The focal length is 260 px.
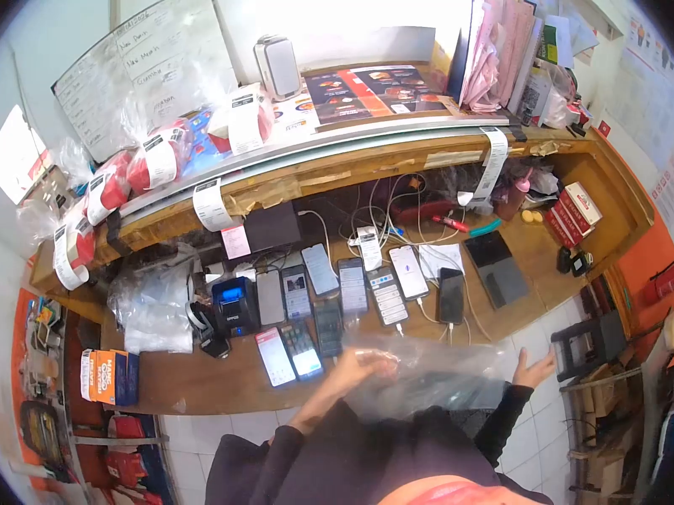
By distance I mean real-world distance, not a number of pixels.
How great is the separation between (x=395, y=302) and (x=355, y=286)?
124mm

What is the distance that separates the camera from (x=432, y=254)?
766 mm

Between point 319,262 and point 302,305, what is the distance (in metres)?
0.141

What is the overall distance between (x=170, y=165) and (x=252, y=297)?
1.466 ft

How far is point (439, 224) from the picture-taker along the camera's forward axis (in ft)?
2.706

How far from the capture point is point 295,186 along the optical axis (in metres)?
0.448

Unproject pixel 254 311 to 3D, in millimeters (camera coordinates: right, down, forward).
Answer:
(-234, 170, 698)

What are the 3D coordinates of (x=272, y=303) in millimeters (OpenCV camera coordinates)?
(-186, 149, 722)

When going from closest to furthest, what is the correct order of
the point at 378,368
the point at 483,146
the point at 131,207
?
the point at 378,368 < the point at 131,207 < the point at 483,146

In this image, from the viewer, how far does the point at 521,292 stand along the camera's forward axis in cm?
67.6

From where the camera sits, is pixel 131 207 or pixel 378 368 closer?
pixel 378 368

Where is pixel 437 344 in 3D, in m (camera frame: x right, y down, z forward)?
(0.273, 0.246, 0.627)

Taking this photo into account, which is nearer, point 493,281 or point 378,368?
point 378,368

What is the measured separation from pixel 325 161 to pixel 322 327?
44.2 centimetres

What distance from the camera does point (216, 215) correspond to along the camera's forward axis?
0.430 m

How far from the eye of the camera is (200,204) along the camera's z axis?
41.1cm

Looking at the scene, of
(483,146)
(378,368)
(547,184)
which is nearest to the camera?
(378,368)

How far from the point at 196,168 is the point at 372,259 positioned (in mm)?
533

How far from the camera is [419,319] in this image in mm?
670

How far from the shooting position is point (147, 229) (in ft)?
1.344

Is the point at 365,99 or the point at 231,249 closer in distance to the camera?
the point at 365,99

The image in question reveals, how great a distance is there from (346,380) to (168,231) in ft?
1.423

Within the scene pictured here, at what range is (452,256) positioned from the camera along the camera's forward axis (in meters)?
0.760
